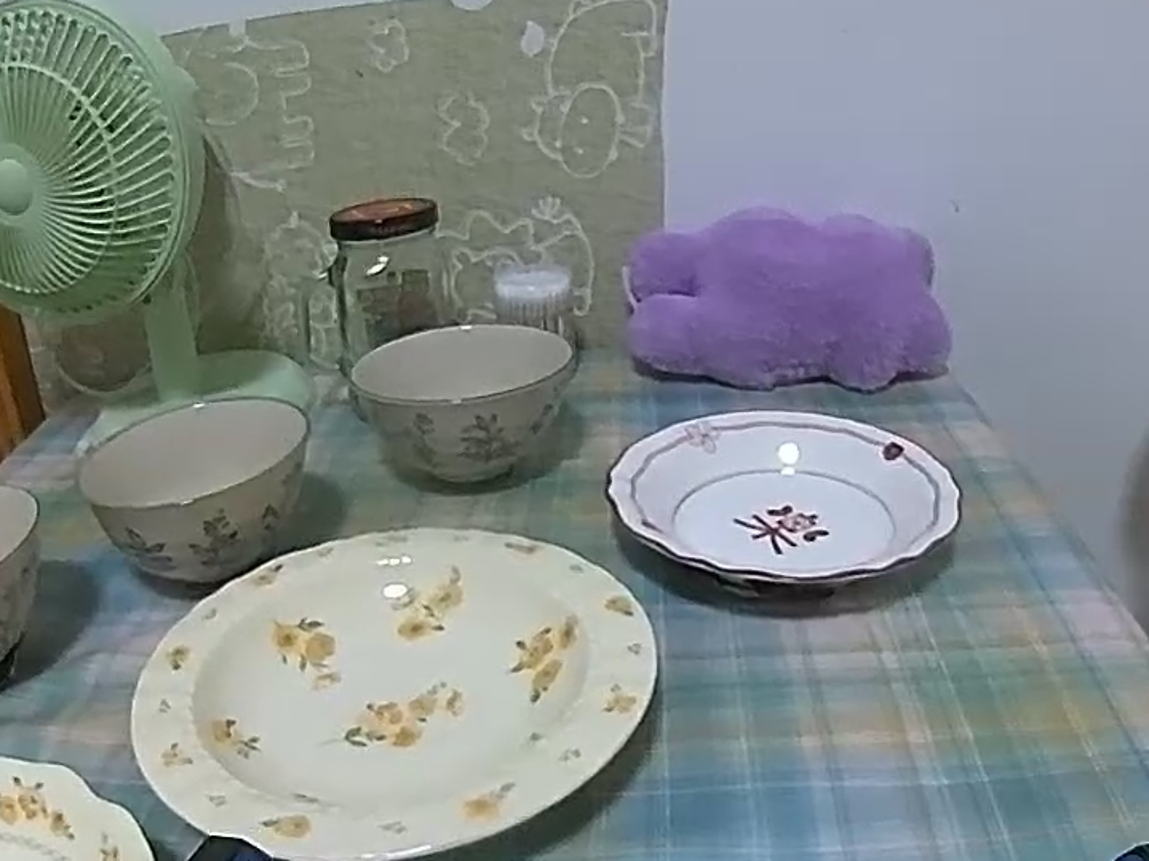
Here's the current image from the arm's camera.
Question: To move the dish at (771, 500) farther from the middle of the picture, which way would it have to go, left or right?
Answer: Right.

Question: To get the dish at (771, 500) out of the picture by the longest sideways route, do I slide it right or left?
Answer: Left.

